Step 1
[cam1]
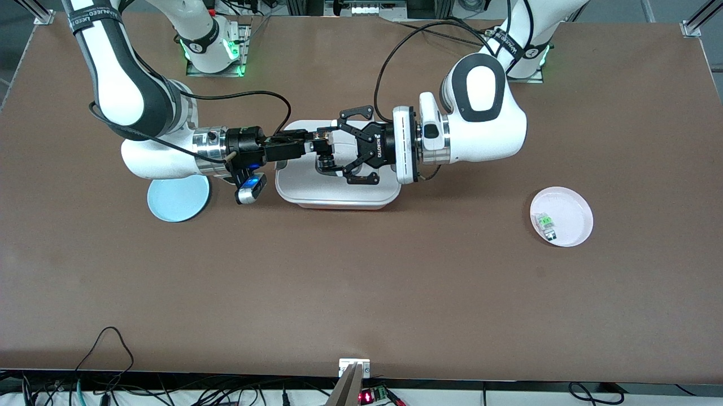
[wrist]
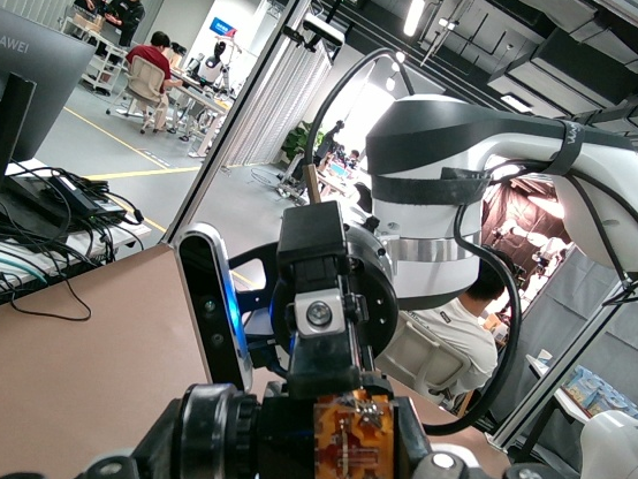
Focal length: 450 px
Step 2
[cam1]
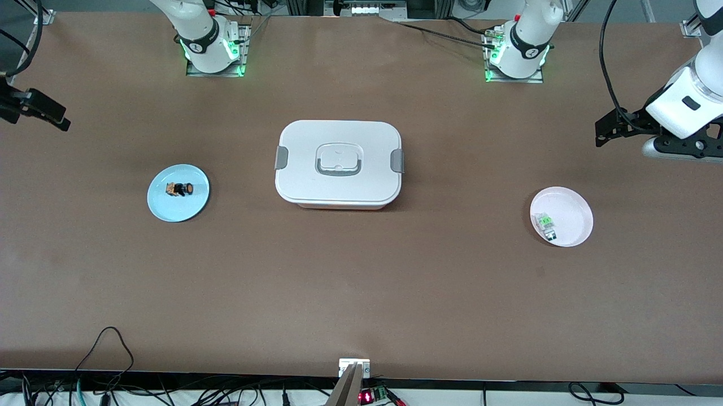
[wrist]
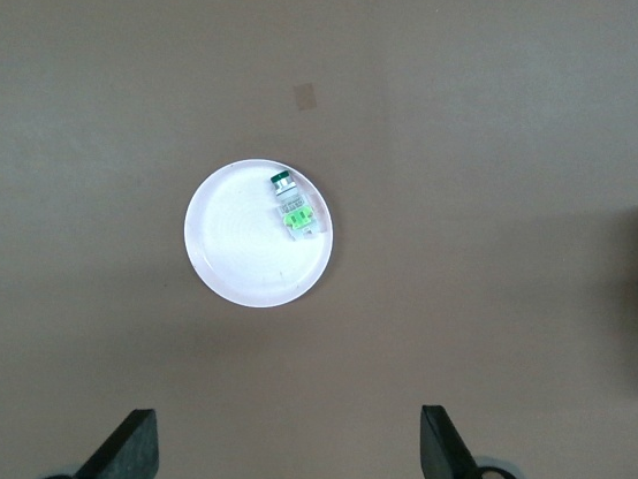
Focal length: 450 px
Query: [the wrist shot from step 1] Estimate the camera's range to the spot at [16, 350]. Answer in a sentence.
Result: The spot at [16, 350] sits about 683 millimetres away.
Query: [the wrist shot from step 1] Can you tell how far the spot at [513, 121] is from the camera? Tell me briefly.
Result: Close to 393 millimetres.
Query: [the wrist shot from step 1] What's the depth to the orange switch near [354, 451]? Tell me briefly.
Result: Around 130 millimetres.
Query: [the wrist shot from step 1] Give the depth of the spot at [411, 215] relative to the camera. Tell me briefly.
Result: About 394 millimetres.
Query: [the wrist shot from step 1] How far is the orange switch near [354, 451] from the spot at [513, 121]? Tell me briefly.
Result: Around 351 millimetres, point to point.
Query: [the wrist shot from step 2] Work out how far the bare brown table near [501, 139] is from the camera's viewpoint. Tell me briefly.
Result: Roughly 537 millimetres.
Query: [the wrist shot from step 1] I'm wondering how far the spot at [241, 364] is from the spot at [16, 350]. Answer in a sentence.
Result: The distance is about 638 millimetres.
